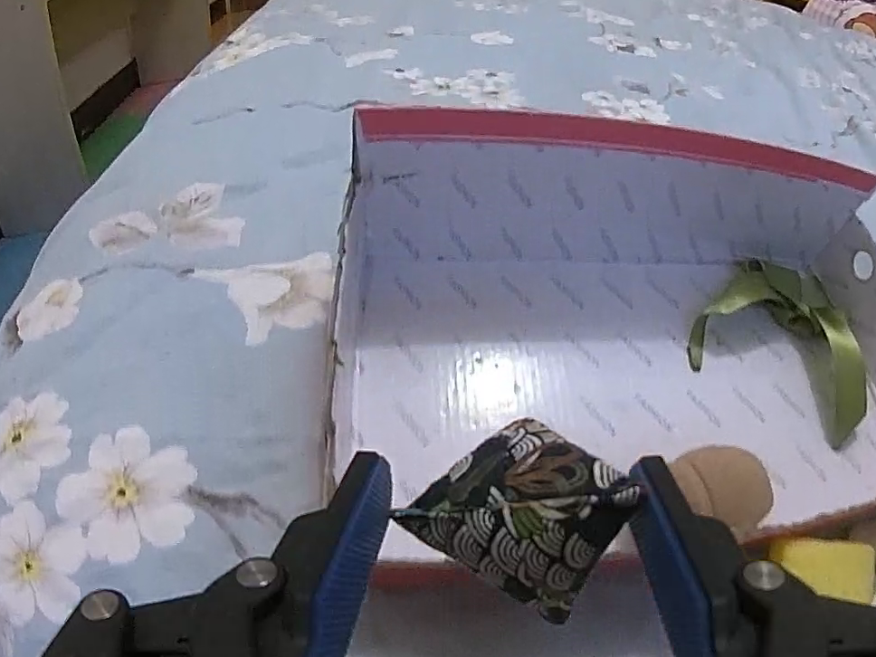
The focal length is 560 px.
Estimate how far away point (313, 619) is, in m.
0.069
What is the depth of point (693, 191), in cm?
26.3
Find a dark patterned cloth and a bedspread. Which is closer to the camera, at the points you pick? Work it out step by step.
Dark patterned cloth: at (529, 507), depth ≈ 10.7 cm
Bedspread: at (147, 417), depth ≈ 20.5 cm
Depths: 10.7 < 20.5
Closer to the camera: dark patterned cloth
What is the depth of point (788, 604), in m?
0.065
